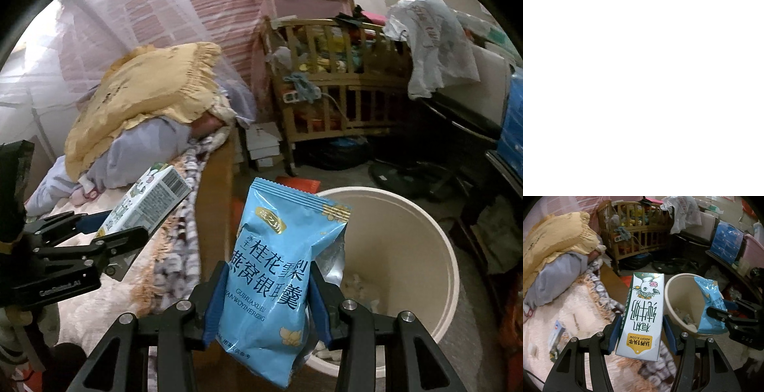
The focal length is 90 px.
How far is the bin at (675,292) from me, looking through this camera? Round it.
About 16 in

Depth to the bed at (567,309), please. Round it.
About 10 in

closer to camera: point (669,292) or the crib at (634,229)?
Point (669,292)

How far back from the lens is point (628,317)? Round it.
About 4 in

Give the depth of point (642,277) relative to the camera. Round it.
About 5 in

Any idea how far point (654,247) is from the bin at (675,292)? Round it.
About 36 in

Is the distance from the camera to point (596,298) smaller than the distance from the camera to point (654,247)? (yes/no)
Yes

